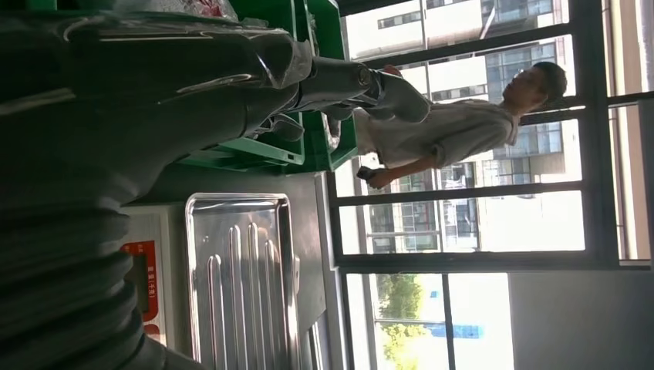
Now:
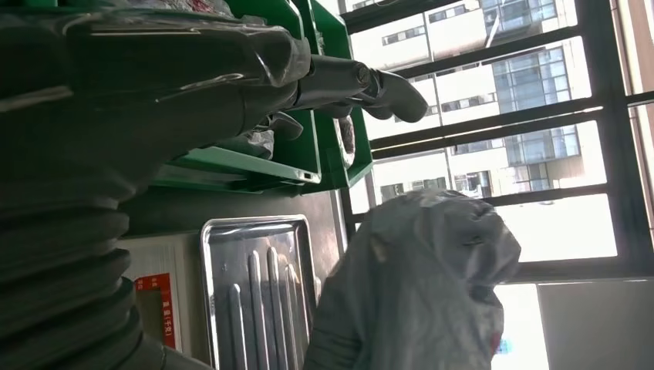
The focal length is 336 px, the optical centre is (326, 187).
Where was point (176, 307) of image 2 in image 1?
[159, 272]
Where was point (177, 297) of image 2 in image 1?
[161, 264]
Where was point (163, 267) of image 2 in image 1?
[149, 234]
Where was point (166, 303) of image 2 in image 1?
[150, 268]
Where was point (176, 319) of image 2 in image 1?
[160, 284]
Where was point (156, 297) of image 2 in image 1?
[142, 262]
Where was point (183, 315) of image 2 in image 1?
[165, 280]
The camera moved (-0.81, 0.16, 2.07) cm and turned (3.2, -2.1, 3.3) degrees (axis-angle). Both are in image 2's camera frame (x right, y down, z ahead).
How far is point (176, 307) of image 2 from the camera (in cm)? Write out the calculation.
Match in image 1: (159, 272)
Lens distortion: small
Corrected for the turn = (159, 272) rotated by (-3.2, 2.1, -3.3) degrees = (177, 300)
Shift in y = 300 - 307 = -7 px, too small to triangulate
Estimated depth ≈ 24.8 cm
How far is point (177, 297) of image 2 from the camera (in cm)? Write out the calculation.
Match in image 1: (161, 264)
Lens distortion: small
Corrected for the turn = (161, 264) rotated by (-3.2, 2.1, -3.3) degrees = (179, 292)
Shift in y = 292 - 297 = -5 px, too small to triangulate
Estimated depth ≈ 25.0 cm
